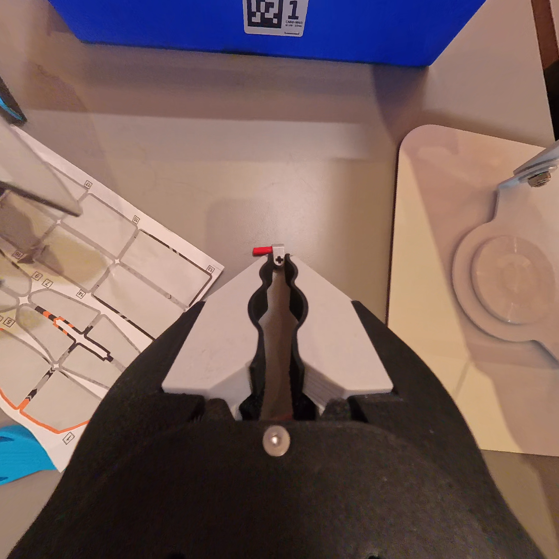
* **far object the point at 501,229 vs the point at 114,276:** The point at 501,229
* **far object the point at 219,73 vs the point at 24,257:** The point at 219,73
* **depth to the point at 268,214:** 16.2 cm
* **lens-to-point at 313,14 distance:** 15.0 cm
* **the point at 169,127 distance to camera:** 16.2 cm
